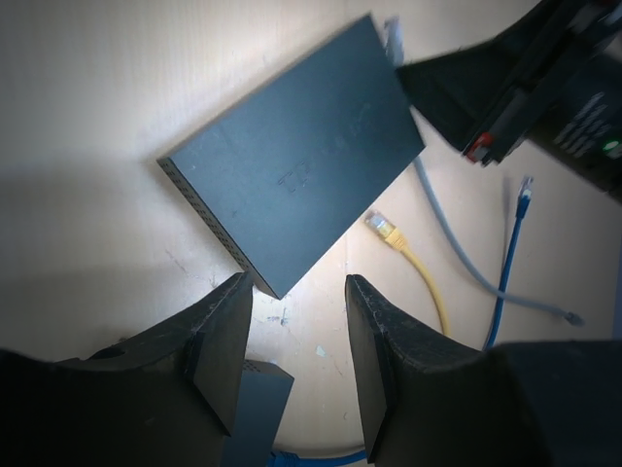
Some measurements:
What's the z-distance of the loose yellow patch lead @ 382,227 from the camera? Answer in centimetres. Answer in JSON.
{"value_cm": 28.9}
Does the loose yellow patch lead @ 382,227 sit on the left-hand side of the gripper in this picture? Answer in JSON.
{"value": false}
